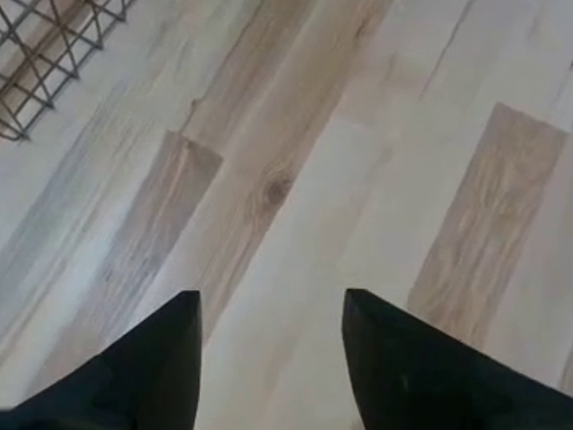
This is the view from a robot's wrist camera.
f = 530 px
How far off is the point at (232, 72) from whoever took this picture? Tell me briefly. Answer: The depth of the point at (232, 72) is 33.6 centimetres.
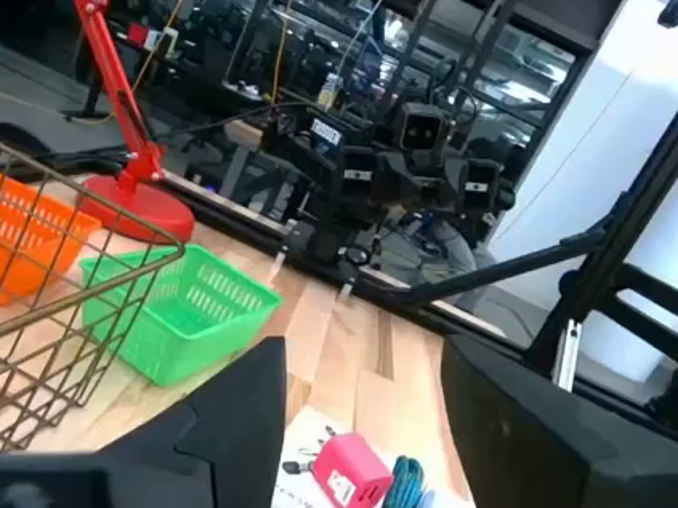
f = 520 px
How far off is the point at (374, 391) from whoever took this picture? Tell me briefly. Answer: The depth of the point at (374, 391) is 52.2 centimetres.
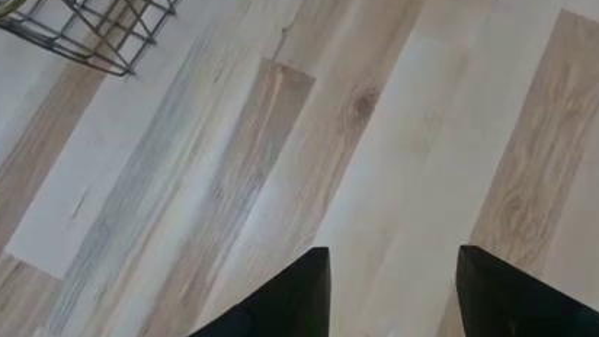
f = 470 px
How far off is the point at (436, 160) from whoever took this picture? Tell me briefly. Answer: The depth of the point at (436, 160) is 29.2 centimetres.
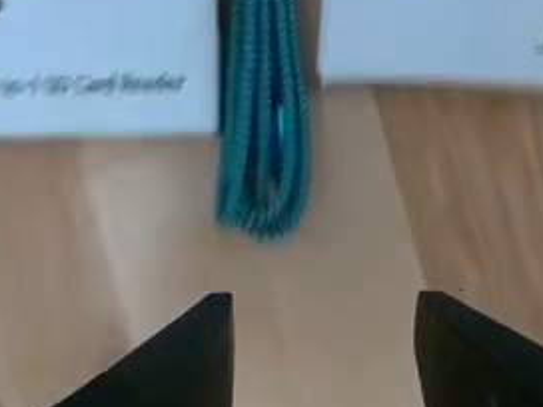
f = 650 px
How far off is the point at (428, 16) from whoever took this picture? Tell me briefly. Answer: The depth of the point at (428, 16) is 16.8 centimetres.
